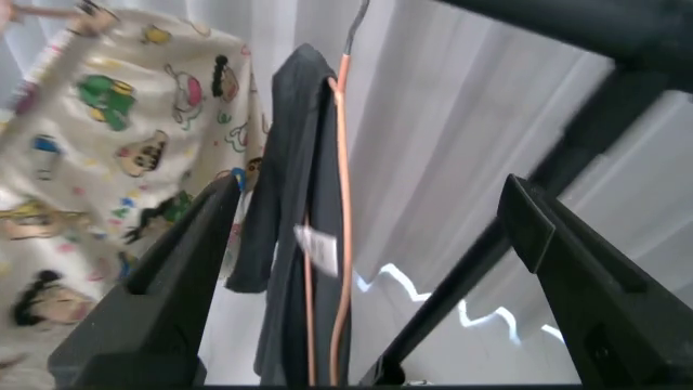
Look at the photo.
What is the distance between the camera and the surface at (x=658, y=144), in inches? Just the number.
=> 29.0
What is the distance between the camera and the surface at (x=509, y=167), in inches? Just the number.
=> 34.9
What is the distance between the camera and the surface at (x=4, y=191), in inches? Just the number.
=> 9.2
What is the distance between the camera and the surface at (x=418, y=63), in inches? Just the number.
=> 30.5
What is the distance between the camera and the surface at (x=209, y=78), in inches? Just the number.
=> 12.6
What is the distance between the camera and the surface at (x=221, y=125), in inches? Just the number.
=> 13.7
